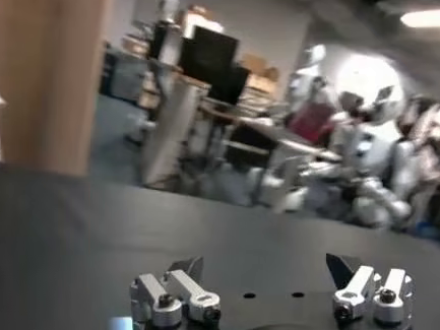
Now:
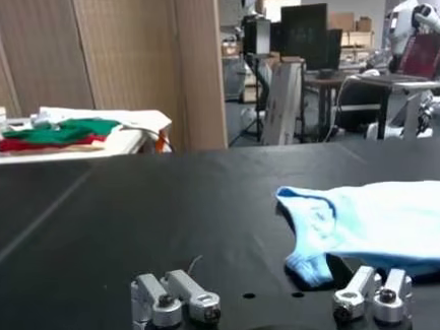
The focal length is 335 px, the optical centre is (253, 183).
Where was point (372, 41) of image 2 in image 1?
[275, 91]
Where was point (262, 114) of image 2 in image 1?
[151, 125]
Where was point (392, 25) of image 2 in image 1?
[293, 85]
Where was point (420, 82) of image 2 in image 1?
[303, 146]
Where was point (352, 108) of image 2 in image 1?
[240, 146]
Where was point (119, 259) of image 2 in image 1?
out of view
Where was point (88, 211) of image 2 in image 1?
out of view
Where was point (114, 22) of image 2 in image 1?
out of view
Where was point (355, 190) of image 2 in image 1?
hidden
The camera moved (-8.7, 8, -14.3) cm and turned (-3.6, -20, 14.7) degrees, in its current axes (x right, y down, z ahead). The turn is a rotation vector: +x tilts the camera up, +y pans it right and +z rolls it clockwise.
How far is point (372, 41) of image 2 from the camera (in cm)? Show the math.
Match in image 1: (275, 91)
Lens distortion: small
Corrected for the turn = (275, 91) rotated by (3.6, 20, -14.7) degrees = (370, 41)
Parallax in x = 370 − 372 = -2 px, too small to triangulate
Depth by eye ≈ 628.4 cm
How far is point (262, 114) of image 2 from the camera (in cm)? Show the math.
Match in image 1: (151, 125)
Lens distortion: small
Corrected for the turn = (151, 125) rotated by (3.6, 20, -14.7) degrees = (256, 119)
Parallax in x = 256 − 262 = -6 px, too small to triangulate
Depth by eye ≈ 379.9 cm
